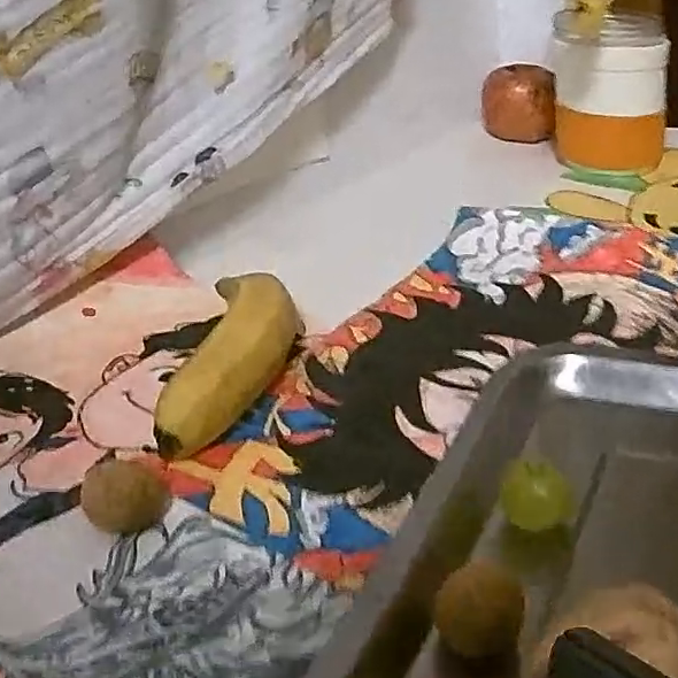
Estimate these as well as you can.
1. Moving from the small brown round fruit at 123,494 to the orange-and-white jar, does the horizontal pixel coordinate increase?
yes
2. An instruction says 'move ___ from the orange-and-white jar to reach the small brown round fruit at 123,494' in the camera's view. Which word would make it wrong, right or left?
right
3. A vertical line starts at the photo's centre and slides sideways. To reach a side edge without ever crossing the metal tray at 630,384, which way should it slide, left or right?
left
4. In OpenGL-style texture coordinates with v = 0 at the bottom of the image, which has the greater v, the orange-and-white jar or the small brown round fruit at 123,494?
the orange-and-white jar
